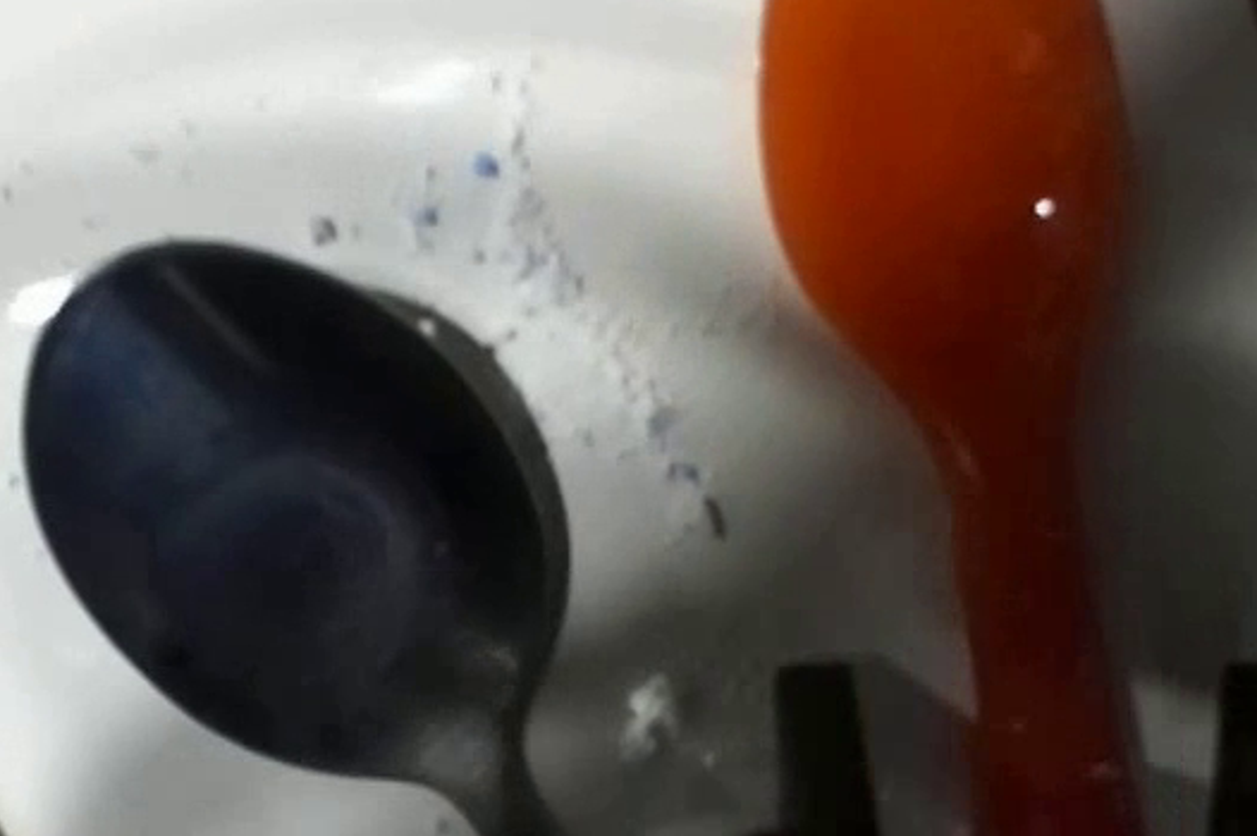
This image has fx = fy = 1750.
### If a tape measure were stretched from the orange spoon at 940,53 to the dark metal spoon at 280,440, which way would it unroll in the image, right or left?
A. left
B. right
A.

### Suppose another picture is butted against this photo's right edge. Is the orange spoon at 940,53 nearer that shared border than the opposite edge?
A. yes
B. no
A.

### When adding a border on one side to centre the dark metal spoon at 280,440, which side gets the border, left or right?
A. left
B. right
A.

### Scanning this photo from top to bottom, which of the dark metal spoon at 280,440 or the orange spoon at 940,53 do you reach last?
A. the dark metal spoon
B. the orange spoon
A.

